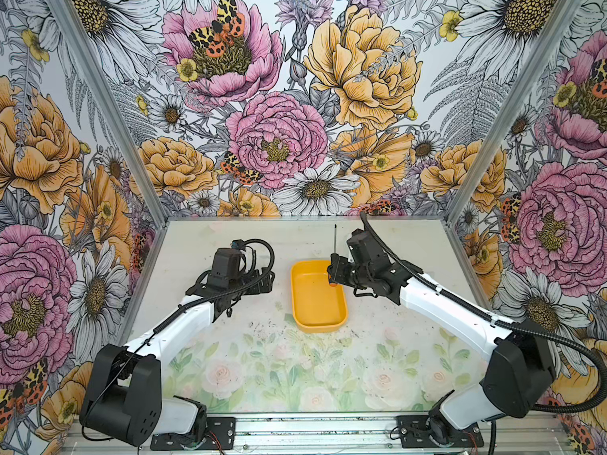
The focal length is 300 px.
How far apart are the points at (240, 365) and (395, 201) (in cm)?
84.6
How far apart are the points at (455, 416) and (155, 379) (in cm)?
58.1
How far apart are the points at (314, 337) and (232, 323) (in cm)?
25.9
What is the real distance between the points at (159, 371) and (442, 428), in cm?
59.7
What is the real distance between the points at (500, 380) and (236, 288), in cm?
53.5
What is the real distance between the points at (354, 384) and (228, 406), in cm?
34.0
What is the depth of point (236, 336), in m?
0.923
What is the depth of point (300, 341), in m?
0.913
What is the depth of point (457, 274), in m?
1.079
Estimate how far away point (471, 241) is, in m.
1.153
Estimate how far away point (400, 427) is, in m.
0.756
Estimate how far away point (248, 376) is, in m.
0.845
